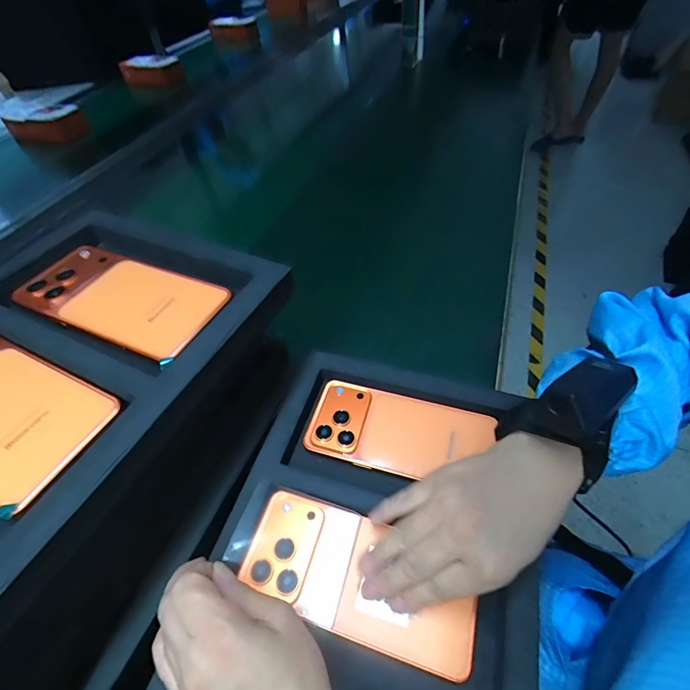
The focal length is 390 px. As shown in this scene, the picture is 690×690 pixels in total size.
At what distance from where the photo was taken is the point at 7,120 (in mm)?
954

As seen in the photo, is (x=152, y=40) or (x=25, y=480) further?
(x=152, y=40)

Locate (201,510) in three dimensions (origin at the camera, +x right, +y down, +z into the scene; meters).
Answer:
(-0.106, 0.121, 0.284)

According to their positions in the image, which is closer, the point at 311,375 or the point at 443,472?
the point at 443,472

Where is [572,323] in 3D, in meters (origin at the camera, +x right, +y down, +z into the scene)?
(0.917, -0.087, 1.557)

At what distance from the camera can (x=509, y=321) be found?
143.0 centimetres

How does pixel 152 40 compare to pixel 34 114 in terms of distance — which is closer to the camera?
pixel 34 114

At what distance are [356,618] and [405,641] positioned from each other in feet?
0.110

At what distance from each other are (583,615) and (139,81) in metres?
1.629

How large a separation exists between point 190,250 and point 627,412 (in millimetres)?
337

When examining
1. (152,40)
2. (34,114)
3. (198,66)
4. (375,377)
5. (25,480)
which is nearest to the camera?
(25,480)

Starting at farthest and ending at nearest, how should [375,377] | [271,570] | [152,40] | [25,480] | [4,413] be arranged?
1. [152,40]
2. [375,377]
3. [271,570]
4. [4,413]
5. [25,480]

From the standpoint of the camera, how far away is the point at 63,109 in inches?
37.16

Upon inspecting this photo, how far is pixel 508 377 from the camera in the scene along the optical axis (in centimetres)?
130.4

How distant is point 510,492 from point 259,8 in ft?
7.347

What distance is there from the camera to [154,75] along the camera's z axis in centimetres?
119.9

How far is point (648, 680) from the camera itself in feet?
0.690

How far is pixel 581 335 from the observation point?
150.3 cm

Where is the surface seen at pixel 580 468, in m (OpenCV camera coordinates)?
(0.151, 0.080, 0.249)

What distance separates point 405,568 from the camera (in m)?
0.249

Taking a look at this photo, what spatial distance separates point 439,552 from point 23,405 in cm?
26.8

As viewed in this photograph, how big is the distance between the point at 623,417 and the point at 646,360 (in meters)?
0.042

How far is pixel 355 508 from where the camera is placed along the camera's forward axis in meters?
0.298
